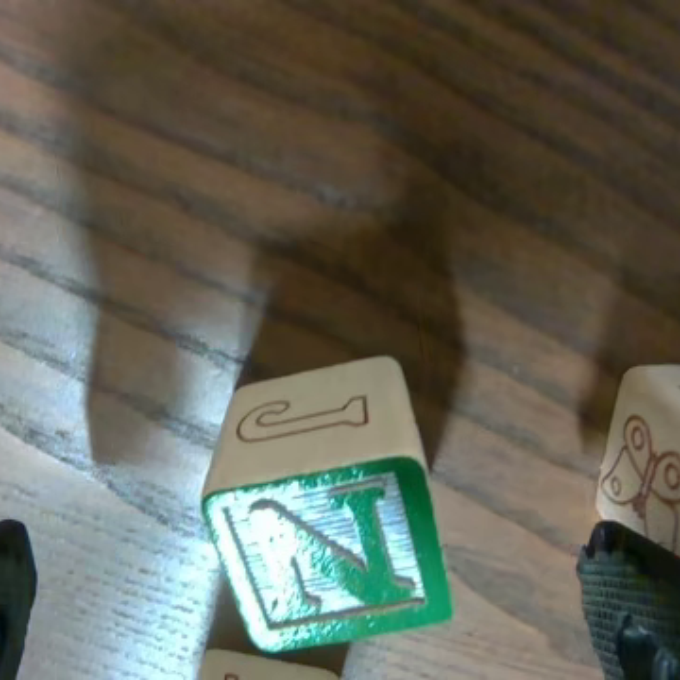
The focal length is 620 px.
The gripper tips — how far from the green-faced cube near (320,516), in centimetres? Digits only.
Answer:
2.0
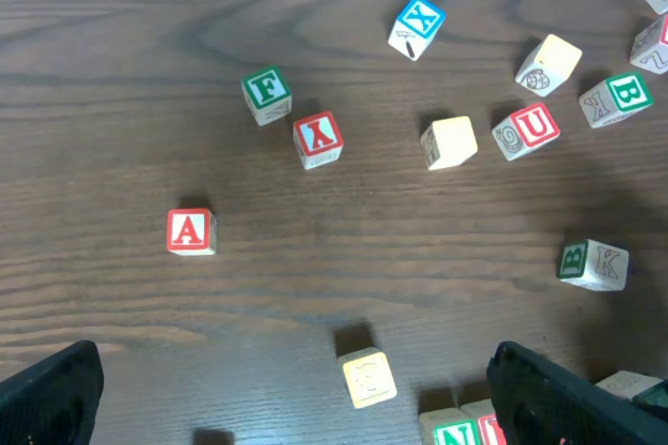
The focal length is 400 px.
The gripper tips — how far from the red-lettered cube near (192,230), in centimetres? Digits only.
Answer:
20.4
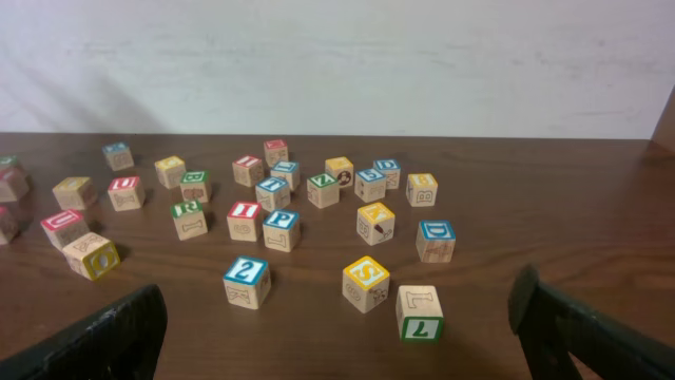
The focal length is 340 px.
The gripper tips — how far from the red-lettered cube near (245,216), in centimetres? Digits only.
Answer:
27.3
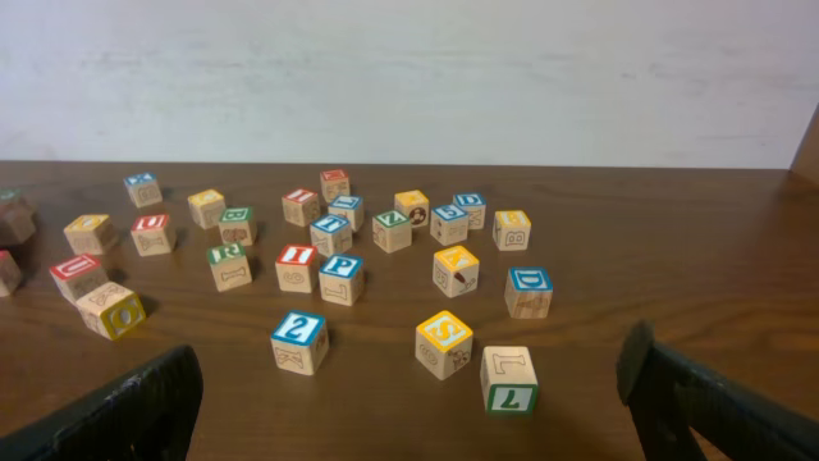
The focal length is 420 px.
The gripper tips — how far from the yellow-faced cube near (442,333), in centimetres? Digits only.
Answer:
19.2
